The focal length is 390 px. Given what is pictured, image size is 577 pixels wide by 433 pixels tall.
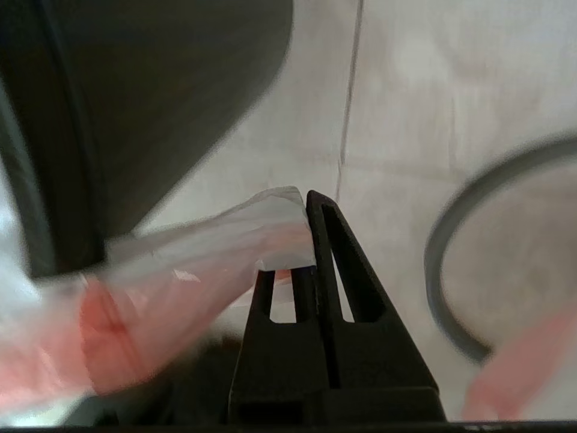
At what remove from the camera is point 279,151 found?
346mm

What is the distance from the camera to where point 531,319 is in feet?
1.206

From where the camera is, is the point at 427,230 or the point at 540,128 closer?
the point at 540,128

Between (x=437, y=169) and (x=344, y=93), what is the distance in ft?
0.322

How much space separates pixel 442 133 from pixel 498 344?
0.231 metres

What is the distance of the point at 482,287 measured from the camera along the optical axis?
1.193 ft

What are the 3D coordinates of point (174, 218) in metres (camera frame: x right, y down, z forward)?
(-0.128, 0.002, 0.424)

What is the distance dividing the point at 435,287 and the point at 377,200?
0.350 feet

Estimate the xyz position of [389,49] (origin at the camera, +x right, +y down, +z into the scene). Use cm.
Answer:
(7.3, -12.1, 28.0)

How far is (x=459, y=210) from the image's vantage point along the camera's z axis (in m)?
0.331

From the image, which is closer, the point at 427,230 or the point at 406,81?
the point at 406,81

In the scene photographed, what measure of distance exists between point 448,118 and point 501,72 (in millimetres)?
44

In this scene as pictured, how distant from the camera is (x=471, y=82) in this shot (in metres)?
0.278

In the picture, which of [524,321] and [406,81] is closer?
[406,81]

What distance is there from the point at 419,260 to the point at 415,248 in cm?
1.5

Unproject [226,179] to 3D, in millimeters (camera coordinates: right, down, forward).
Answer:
(-61, -36, 377)

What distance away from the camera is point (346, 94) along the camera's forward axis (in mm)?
305

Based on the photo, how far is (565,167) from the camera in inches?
11.42

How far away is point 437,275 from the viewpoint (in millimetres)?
370

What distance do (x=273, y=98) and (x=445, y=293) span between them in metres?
0.246

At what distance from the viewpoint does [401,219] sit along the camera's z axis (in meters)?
0.352
